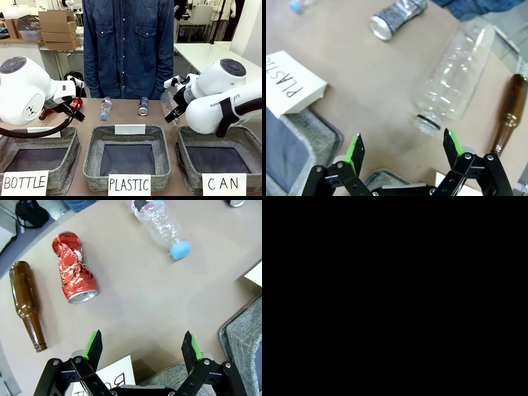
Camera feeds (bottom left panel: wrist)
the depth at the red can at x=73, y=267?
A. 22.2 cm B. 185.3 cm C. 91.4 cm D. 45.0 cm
A.

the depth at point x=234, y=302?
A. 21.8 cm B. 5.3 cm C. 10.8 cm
A.

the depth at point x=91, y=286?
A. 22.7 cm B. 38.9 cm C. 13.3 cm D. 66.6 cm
A.

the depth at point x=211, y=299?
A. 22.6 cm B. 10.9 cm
A.

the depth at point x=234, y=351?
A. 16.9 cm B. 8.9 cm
A.

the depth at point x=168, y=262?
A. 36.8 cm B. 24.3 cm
B.

